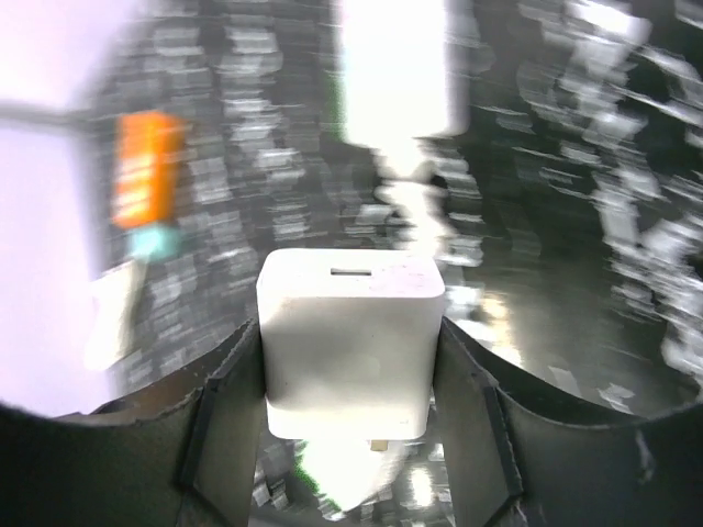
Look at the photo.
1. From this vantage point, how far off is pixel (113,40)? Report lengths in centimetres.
70
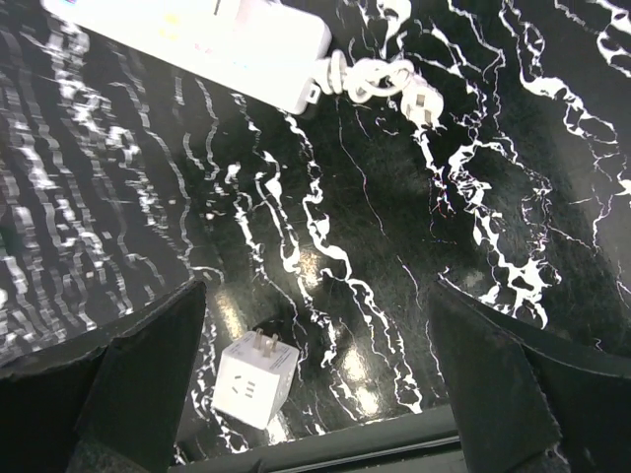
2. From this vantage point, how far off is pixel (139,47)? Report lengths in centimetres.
37
